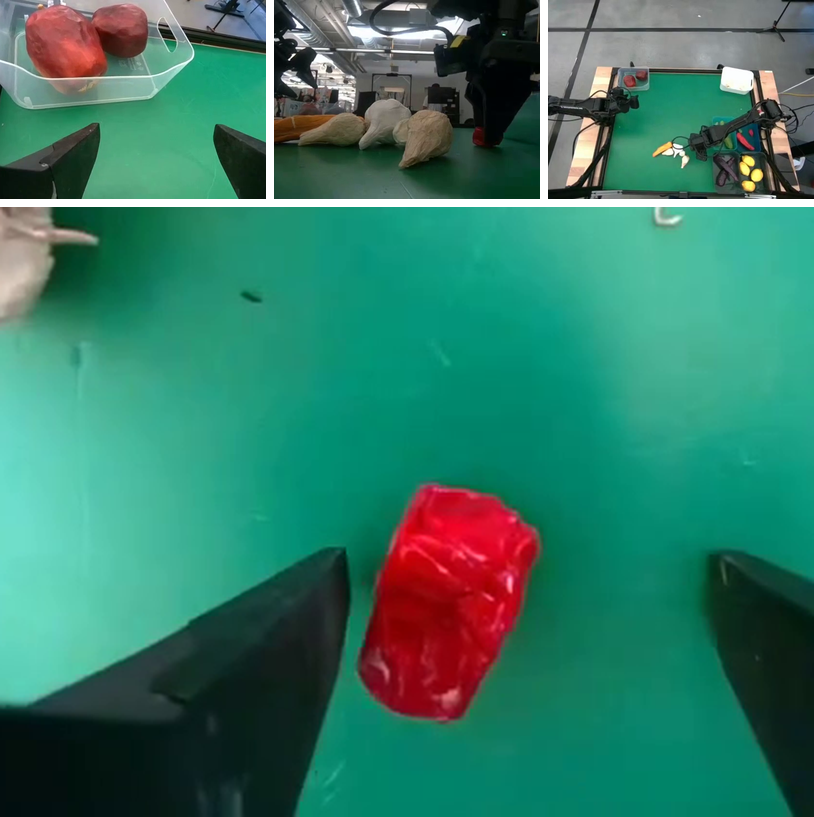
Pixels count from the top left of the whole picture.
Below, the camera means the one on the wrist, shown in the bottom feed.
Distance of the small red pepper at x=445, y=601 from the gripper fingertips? I estimate 2.3cm.
